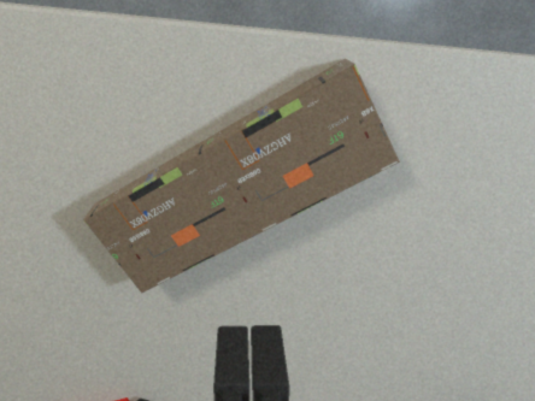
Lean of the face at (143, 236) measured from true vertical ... 90 deg
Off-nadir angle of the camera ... 23 deg
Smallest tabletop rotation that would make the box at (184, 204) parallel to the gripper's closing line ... 29 deg
